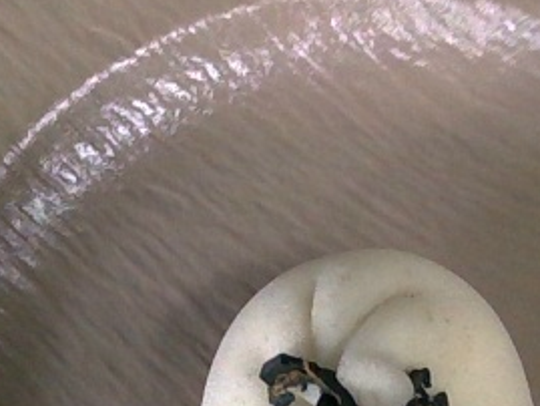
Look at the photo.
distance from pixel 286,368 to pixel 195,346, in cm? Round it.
6 centimetres.

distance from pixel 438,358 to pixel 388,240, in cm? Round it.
6 centimetres.

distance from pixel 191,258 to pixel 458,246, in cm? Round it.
5 centimetres.

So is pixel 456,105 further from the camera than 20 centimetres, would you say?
No.

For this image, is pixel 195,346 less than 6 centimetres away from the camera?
No.

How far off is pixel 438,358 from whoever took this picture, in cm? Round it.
9 centimetres.

